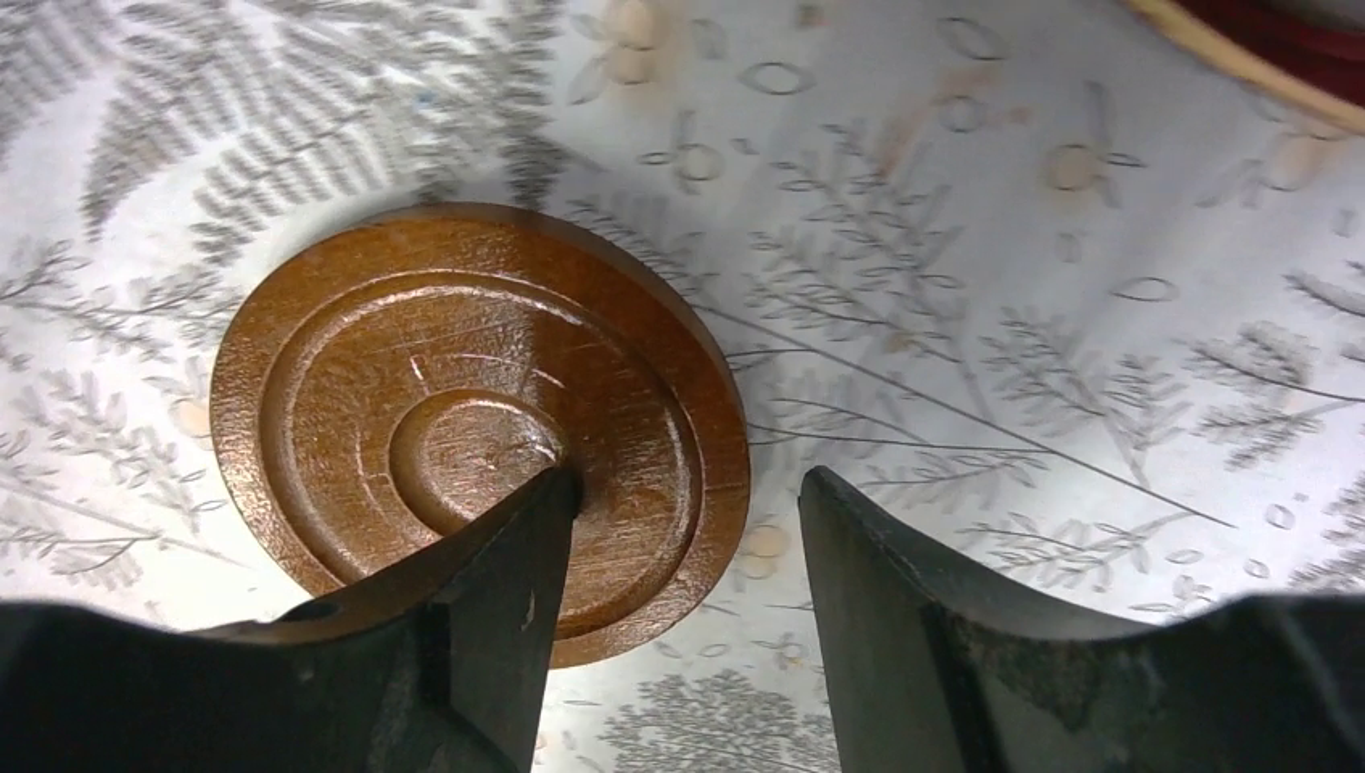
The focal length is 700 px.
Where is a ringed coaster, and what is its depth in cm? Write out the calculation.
Pixel: (462, 350)
Edges: (223, 343), (748, 500)
Span in the image = sqrt((748 - 223)^2 + (500 - 343)^2) = 548 px
Real span ≈ 10.8 cm
Depth = focal length * real span / span in the image = 700 * 10.8 / 548 = 13.8 cm
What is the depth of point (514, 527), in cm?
10.5
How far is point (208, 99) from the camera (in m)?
0.12
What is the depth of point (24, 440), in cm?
15.5
